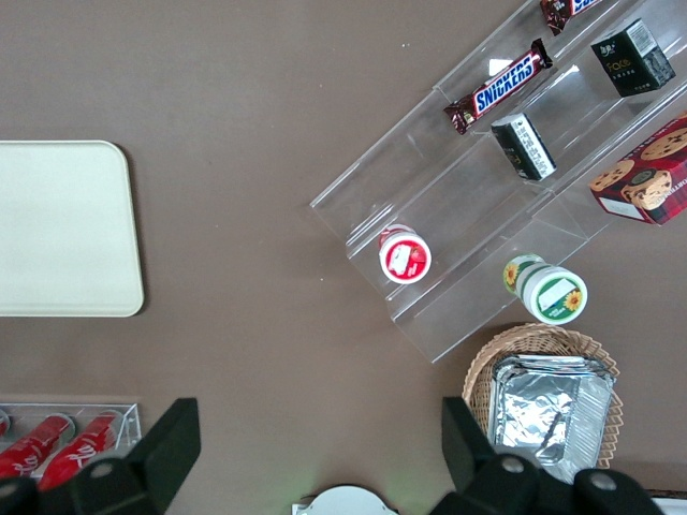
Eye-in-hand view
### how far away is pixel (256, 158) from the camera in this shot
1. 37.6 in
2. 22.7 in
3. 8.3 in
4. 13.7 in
2.

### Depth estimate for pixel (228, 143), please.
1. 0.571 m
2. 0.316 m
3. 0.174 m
1.

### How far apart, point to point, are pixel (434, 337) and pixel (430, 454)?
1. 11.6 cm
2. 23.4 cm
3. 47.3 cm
2.

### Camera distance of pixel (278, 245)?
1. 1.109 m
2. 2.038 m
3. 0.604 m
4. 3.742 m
3.

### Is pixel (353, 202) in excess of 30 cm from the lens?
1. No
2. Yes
2.

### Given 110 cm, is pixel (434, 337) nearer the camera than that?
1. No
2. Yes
2.

